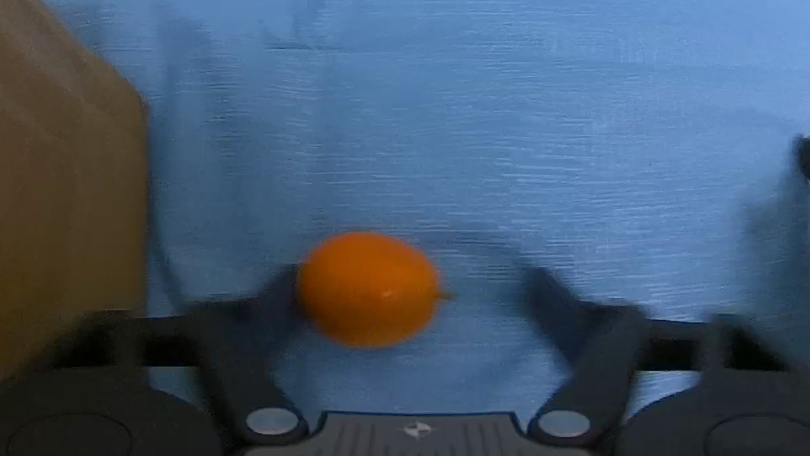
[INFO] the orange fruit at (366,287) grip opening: 4.1 cm.
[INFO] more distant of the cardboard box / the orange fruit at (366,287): The orange fruit.
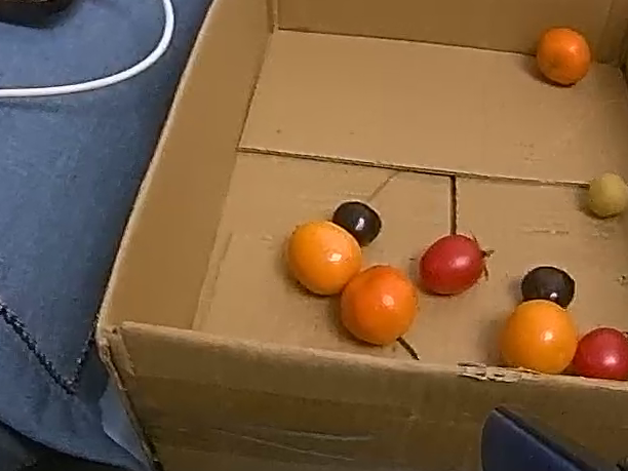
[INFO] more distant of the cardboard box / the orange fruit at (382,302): The cardboard box.
